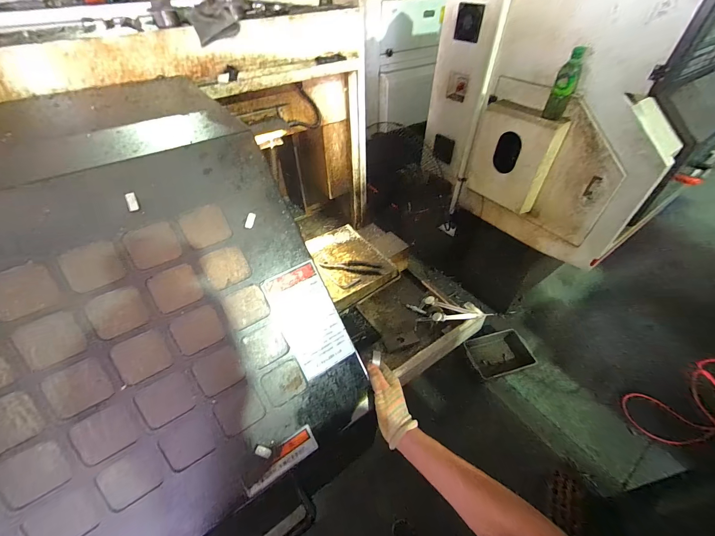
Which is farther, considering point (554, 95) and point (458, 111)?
point (458, 111)

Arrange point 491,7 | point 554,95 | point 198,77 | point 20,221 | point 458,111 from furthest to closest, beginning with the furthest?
point 458,111 → point 491,7 → point 554,95 → point 198,77 → point 20,221

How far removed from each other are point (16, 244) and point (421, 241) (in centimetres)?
204.0

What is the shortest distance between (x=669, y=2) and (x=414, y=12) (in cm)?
157.4

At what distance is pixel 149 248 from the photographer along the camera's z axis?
408 mm

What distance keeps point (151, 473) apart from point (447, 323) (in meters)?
0.88

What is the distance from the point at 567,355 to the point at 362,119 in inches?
64.13

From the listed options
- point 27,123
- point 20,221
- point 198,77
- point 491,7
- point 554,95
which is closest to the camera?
point 20,221

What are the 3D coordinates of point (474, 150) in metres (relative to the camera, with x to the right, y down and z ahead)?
(0.571, -0.575, 1.480)

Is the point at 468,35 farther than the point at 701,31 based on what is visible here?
Yes

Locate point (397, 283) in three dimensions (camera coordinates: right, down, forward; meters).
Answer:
(0.164, 0.065, 1.246)

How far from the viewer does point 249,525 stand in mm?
505

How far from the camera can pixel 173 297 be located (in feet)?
1.37

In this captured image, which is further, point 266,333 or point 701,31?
point 701,31

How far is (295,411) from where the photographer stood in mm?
466

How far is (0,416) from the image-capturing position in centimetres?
34.0

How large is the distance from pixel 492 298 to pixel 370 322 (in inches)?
47.58

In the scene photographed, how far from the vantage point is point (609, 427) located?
143.7 centimetres

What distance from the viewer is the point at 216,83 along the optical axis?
799mm

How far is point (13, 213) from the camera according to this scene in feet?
1.16

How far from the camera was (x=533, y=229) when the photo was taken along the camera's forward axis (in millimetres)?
1425

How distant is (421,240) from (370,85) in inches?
46.65

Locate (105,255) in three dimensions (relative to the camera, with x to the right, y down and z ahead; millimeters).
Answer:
(-322, -16, 388)
